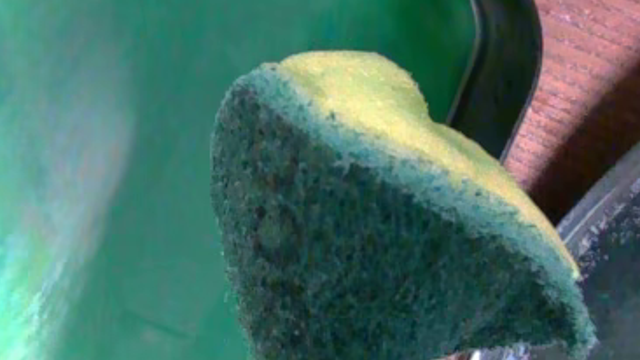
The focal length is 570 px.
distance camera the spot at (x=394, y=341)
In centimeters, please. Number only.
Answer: 7
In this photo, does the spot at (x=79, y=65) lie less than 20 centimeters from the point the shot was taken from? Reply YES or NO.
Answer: YES
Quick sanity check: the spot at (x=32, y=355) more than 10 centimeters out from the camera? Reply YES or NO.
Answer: YES
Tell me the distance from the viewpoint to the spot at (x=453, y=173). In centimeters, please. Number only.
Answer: 7
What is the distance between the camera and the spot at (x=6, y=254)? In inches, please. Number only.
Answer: 8
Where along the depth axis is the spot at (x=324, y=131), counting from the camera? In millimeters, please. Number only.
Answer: 66
